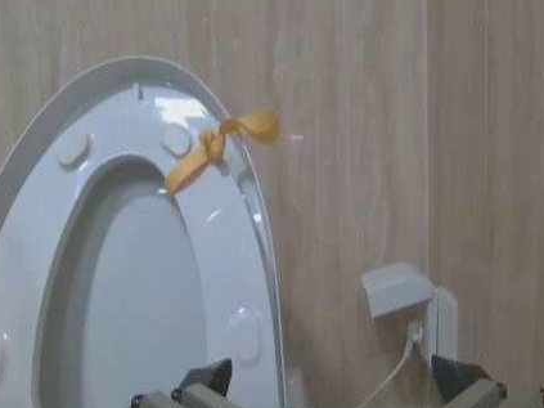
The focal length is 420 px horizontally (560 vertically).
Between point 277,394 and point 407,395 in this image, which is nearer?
point 277,394

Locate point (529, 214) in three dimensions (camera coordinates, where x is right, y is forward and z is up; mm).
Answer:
(271, 410, -7)

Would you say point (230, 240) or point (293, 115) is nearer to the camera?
point (230, 240)

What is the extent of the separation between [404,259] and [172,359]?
1.380 ft

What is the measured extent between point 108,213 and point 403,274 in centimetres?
42.6

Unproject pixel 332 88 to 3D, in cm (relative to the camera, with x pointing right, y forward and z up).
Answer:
(11.0, 74.9, 15.4)

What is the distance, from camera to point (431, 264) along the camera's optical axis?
698 millimetres

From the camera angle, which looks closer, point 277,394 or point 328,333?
point 277,394

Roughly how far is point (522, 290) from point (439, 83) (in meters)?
0.336

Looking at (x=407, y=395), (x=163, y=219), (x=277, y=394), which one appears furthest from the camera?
(x=407, y=395)

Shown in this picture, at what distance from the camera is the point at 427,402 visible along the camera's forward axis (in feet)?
2.289

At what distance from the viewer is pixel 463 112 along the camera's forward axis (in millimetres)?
579

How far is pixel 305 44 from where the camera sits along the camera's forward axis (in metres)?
0.755

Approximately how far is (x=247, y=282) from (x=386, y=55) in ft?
1.495

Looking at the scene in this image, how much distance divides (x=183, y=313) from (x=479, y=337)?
386 mm

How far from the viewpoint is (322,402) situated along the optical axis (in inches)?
28.55

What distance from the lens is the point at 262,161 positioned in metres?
0.760

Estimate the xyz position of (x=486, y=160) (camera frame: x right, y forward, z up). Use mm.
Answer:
(273, 506, 42)

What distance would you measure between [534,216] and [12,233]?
59.6 centimetres

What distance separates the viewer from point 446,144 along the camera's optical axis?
641 mm

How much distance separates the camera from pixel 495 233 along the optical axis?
47.9 cm

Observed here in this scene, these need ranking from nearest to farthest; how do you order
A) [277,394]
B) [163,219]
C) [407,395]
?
[277,394]
[163,219]
[407,395]

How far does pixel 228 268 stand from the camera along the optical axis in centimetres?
45.9
